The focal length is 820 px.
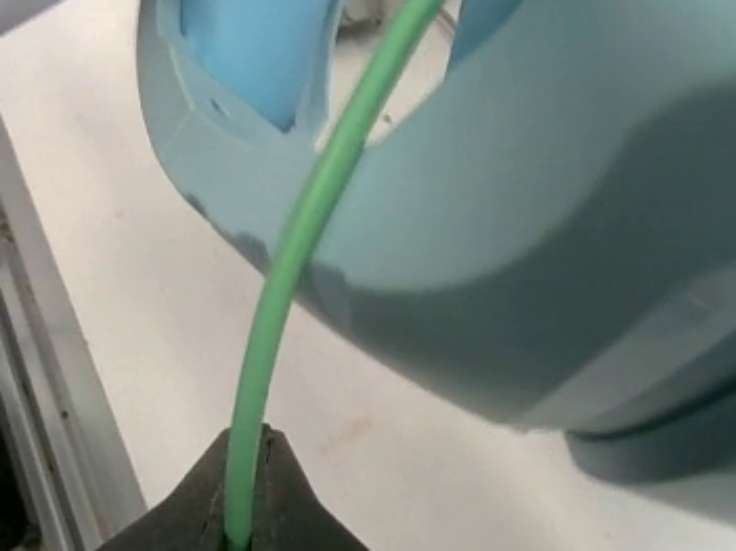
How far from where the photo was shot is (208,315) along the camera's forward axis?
43.1 centimetres

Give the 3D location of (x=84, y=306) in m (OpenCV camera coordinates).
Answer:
(-0.159, 0.017, 0.449)

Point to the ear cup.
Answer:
[705, 160]

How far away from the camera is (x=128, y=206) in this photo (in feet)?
1.583

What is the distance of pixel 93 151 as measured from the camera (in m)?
0.513

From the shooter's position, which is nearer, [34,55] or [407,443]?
[407,443]

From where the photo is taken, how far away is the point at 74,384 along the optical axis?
17.33 inches

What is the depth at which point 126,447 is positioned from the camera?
0.397 meters

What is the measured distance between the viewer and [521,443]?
1.195ft

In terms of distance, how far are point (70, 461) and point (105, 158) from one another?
0.638ft

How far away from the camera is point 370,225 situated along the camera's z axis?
3.49 inches

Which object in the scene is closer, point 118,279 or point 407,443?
point 407,443

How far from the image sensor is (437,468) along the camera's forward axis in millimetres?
365

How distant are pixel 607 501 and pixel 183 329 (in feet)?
0.737

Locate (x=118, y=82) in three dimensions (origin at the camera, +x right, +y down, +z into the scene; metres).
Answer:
(-0.164, -0.126, 0.540)

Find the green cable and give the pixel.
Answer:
(328, 202)

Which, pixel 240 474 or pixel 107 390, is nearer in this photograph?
pixel 240 474

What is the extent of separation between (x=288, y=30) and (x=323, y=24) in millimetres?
12

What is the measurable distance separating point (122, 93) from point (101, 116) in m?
0.021
